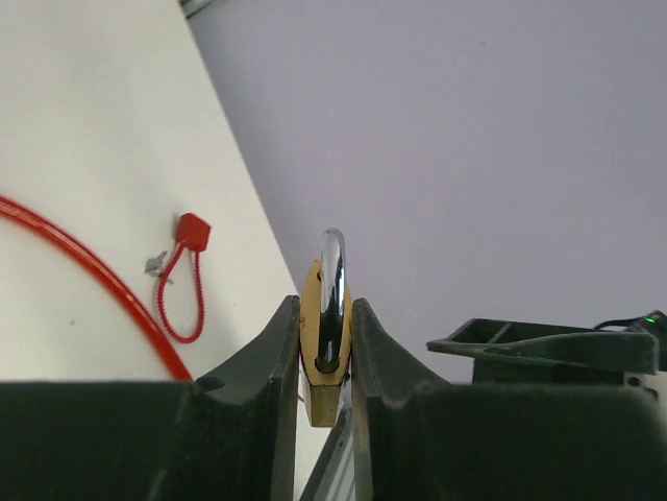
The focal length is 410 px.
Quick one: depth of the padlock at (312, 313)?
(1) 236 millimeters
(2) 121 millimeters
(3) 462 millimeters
2

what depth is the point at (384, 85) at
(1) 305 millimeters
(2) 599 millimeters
2

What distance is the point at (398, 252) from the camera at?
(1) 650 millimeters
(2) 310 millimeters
1

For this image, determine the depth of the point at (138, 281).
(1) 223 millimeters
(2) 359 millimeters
2

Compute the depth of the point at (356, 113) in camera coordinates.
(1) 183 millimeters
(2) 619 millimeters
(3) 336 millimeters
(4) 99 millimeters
2

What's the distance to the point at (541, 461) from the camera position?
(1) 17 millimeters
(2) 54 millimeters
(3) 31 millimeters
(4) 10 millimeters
3

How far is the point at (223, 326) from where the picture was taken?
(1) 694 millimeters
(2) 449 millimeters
2

